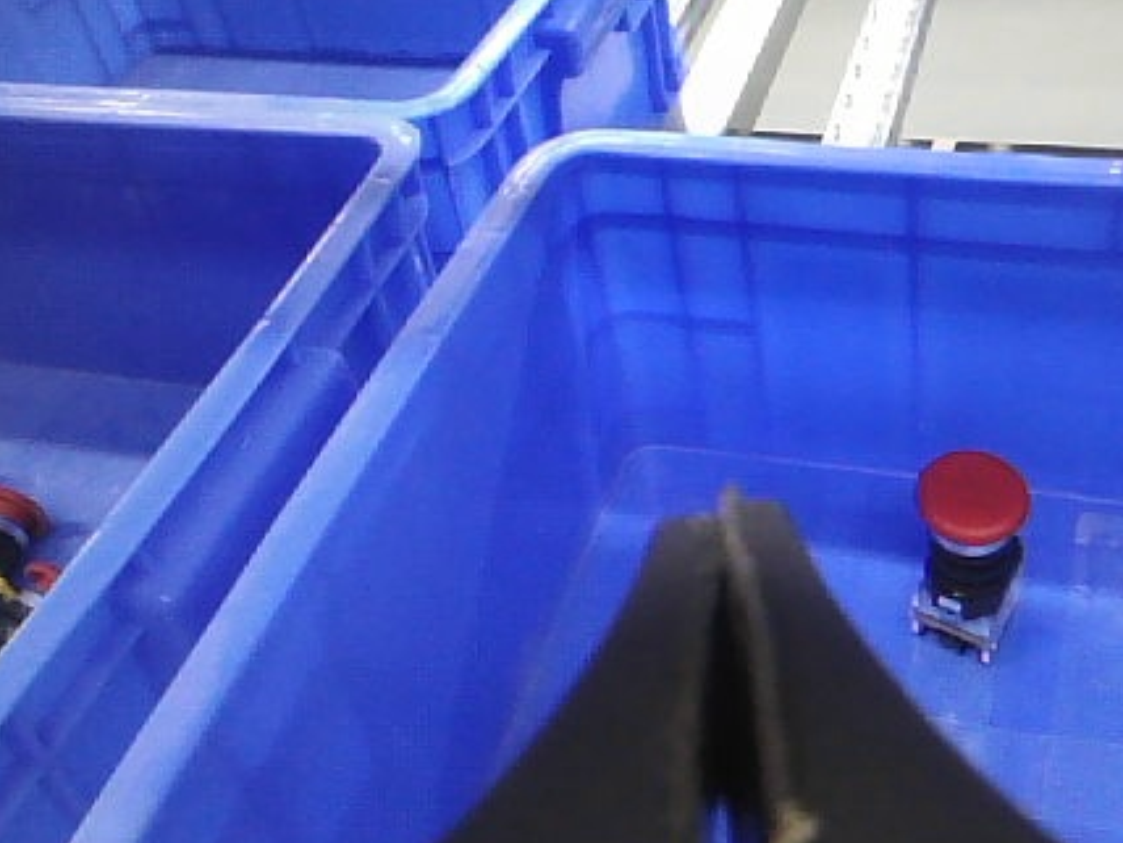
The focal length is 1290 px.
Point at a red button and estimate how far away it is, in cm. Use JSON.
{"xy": [972, 492], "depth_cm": 44.6}
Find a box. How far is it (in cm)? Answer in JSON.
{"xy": [132, 311], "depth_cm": 61.8}
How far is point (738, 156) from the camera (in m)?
0.470
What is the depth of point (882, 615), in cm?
49.9
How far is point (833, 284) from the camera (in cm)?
49.3
